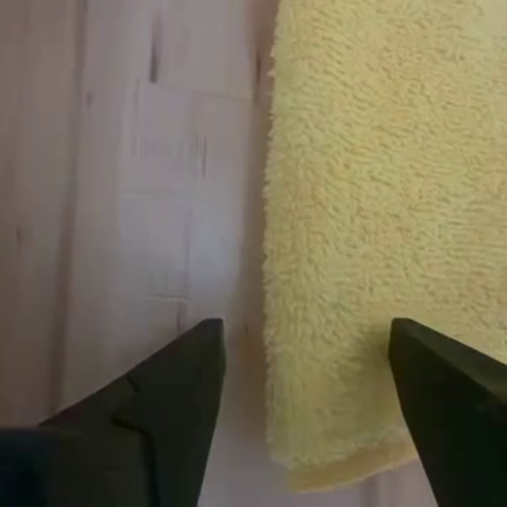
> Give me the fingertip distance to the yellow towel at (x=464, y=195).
Approximately 6.2cm
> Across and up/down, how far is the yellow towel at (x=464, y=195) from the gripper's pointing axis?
Right: 4.6cm, up: 2.7cm
